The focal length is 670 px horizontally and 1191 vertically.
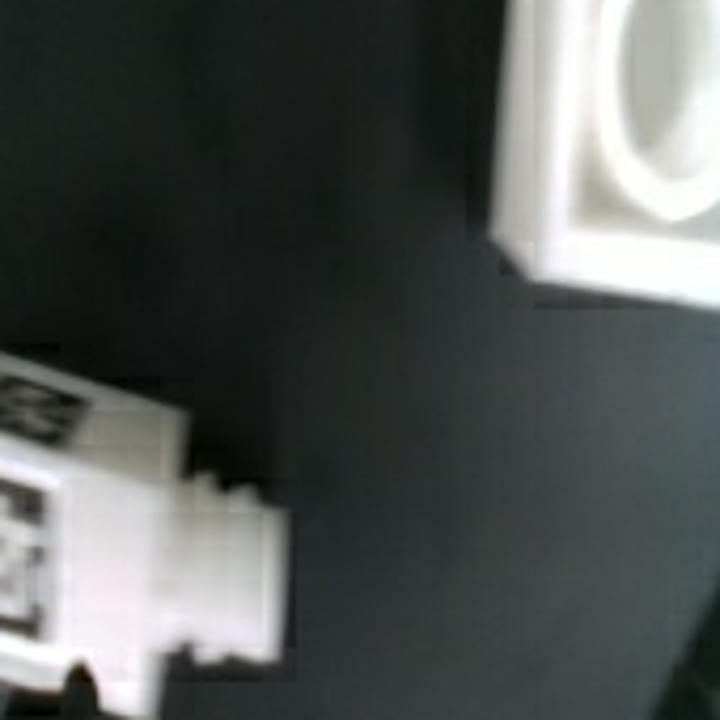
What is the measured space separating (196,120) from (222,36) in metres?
0.012

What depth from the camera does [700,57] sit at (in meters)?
0.154

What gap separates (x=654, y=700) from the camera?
18.0cm

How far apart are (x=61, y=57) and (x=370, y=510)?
0.094 metres

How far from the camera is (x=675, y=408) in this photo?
16.9cm

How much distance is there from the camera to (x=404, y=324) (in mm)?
162

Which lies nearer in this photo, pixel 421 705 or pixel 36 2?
pixel 36 2

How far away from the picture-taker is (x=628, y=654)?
6.99 inches

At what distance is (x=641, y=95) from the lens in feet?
0.508

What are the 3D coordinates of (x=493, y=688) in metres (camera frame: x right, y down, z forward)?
(0.035, 0.049, 0.177)

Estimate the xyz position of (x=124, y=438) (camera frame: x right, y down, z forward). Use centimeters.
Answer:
(-5.2, 1.0, 14.5)

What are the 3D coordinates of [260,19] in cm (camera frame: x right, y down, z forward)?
(-2.2, -4.3, 15.0)

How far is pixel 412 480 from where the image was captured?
0.168 meters

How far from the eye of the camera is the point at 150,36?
149mm

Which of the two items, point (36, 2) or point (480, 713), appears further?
point (480, 713)

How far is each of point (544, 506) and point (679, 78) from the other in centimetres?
6.4

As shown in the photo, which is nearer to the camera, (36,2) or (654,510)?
(36,2)

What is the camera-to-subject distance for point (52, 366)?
15.8cm

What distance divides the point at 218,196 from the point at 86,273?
0.107ft

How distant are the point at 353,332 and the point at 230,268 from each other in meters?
0.031
